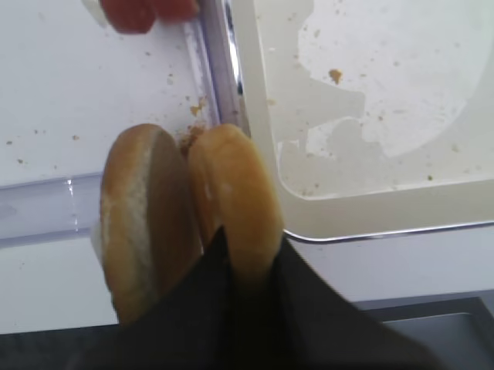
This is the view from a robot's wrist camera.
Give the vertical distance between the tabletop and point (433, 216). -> Roughly 0.021 meters
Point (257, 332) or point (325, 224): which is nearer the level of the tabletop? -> Point (325, 224)
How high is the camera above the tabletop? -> Roughly 0.177 meters
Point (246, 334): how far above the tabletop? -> Roughly 0.101 meters
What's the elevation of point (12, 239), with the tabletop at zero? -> Roughly 0.000 meters
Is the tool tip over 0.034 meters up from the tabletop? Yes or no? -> Yes
